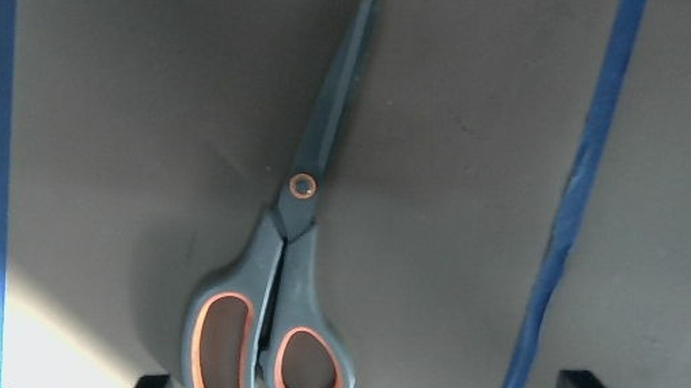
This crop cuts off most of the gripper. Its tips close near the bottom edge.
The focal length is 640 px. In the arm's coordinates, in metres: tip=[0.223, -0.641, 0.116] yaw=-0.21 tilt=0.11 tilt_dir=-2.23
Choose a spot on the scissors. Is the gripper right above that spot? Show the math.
Scissors: pixel (255, 314)
Going straight down, the gripper lands at: (364, 237)
Offset right in the image ≈ -0.046 m
Offset up in the image ≈ -0.031 m
Image right, in the arm's axes = (cos(yaw), sin(yaw)) = (cos(-0.21), sin(-0.21)) = (0.978, -0.208)
Image up, in the arm's axes = (-sin(yaw), cos(yaw)) = (0.208, 0.978)
Move = offset right * image right + offset up * image up = -0.046 * (0.978, -0.208) + (-0.031) * (0.208, 0.978) = (-0.051, -0.021) m
Goal = tip + move = (0.223, -0.641) + (-0.051, -0.021) = (0.172, -0.662) m
Length of the move = sqrt((-0.051)^2 + (-0.021)^2) = 0.055 m
Lined up (within 0.02 m)? 0.055 >= 0.02, so no
